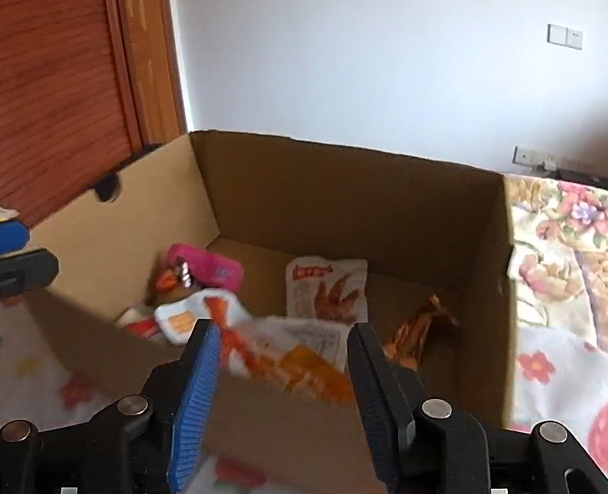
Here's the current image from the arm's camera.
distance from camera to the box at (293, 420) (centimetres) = 15.1
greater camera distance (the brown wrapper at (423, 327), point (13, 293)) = brown wrapper at (423, 327)
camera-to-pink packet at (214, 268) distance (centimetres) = 33.7
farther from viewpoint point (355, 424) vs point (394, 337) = point (394, 337)
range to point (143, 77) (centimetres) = 172.8
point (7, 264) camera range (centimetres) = 14.0
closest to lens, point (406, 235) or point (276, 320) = point (276, 320)
